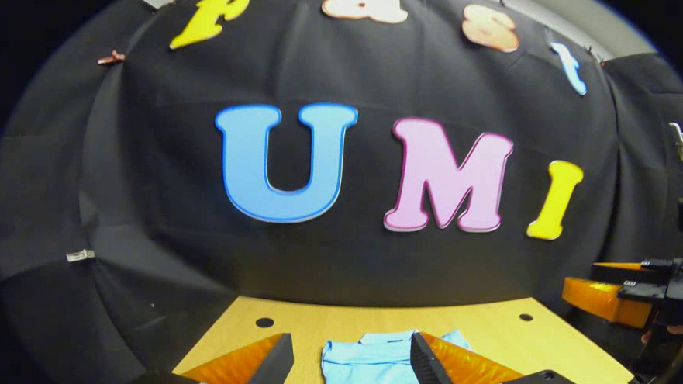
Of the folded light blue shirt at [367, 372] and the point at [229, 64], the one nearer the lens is the folded light blue shirt at [367, 372].
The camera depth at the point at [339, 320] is 64.3cm.
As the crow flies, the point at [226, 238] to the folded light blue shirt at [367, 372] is 51.9cm.
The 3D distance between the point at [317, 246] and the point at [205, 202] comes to 32.7cm.
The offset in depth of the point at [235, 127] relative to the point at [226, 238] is -8.4cm.
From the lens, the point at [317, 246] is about 63.7cm away.
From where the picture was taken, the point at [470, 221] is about 61.9cm away.
